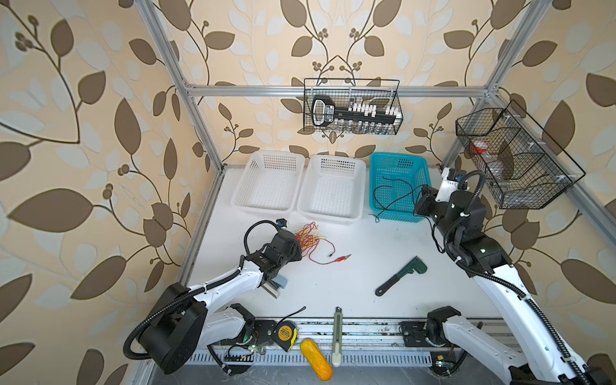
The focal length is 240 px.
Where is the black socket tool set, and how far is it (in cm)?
(325, 112), 85.5 cm
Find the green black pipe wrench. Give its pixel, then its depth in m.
(416, 263), 0.884 m
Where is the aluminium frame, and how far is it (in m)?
(513, 117), 0.791 m
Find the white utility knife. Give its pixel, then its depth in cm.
(337, 316), 77.9 cm
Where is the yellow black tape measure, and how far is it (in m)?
(285, 333), 0.724 m
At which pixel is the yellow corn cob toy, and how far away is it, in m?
(315, 357), 0.681 m
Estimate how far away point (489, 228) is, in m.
0.950
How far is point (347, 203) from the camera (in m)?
1.080
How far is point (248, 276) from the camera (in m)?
0.563
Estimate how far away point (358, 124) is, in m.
0.884
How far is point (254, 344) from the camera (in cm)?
72.7
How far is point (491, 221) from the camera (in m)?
0.940
